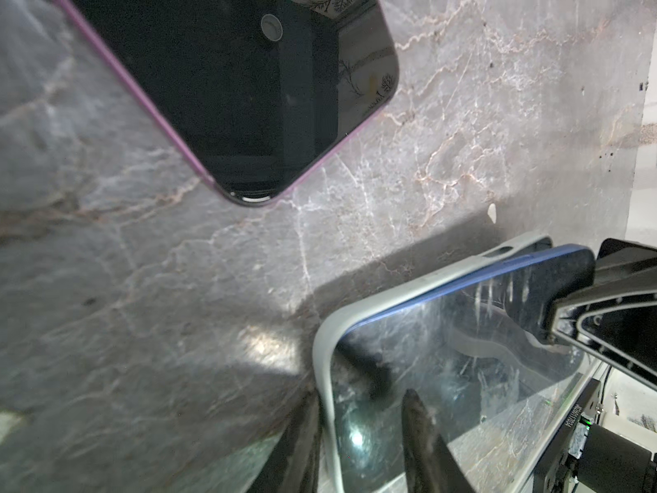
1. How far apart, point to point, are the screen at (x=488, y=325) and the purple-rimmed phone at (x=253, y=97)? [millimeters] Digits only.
117
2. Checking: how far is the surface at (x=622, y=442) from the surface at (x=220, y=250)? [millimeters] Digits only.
436
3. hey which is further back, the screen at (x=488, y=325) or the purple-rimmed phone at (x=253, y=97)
screen
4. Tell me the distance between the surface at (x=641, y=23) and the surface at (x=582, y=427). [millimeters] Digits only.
444
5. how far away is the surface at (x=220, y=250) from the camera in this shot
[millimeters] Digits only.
76
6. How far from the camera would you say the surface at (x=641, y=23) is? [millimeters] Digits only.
281
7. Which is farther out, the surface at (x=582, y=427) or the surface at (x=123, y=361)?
surface at (x=582, y=427)
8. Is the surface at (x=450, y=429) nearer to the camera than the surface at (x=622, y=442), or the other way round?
surface at (x=450, y=429)
